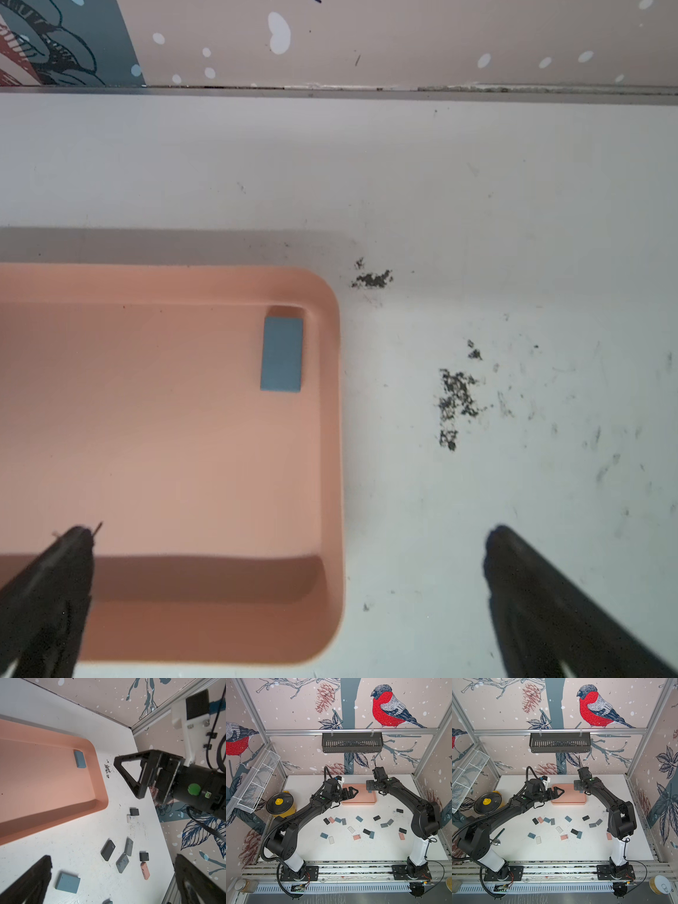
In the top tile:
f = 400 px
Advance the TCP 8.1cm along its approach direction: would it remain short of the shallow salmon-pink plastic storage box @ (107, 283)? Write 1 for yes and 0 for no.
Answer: 1
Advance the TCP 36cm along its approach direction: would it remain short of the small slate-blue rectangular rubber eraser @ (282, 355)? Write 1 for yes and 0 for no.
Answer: 0
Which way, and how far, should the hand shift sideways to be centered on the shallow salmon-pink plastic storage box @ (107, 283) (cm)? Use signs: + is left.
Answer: +11.4
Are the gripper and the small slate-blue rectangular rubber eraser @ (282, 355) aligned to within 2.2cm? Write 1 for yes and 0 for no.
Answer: 0
